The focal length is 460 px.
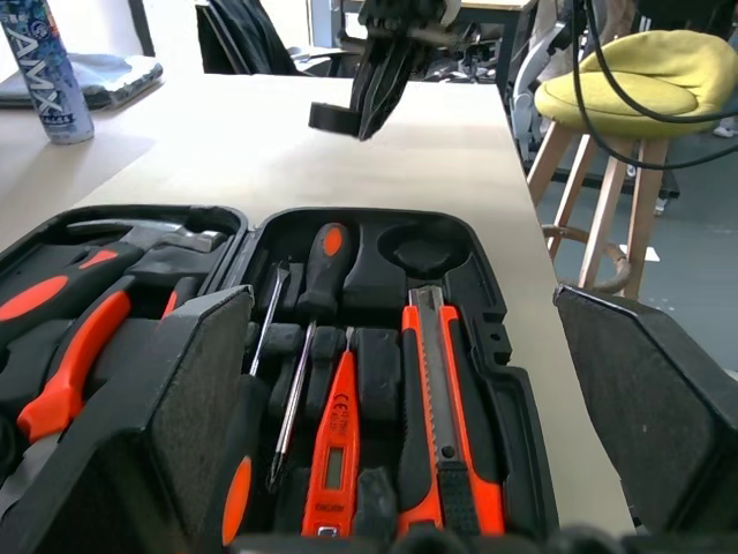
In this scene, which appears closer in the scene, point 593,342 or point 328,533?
point 593,342

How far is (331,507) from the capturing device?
0.16m

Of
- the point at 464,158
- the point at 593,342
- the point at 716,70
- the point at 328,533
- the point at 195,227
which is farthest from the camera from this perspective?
the point at 716,70

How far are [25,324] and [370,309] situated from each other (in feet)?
0.56

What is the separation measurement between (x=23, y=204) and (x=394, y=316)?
0.35m

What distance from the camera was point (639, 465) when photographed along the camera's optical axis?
71 mm

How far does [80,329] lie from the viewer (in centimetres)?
21.8

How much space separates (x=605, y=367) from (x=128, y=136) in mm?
564

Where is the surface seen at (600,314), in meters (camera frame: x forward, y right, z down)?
(0.085, 0.044, 0.007)

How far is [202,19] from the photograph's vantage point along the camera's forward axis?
1.06 m

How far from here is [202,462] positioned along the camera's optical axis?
0.237 ft

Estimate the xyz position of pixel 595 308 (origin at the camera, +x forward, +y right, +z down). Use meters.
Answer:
(0.087, 0.044, 0.006)

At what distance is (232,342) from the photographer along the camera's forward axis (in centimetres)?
9.1

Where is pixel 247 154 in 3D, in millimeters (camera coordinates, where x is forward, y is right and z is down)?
(469, -122, -129)

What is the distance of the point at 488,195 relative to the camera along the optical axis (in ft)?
1.31

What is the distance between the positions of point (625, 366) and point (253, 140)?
489 mm

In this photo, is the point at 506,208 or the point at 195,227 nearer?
the point at 195,227

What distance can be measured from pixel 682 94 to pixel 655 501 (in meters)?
1.13

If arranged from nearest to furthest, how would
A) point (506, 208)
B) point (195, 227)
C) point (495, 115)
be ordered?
1. point (195, 227)
2. point (506, 208)
3. point (495, 115)

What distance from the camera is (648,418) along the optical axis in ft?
0.23

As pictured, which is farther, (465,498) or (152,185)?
(152,185)

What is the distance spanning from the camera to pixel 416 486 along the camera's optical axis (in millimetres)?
161

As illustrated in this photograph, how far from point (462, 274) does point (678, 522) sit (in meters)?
0.20
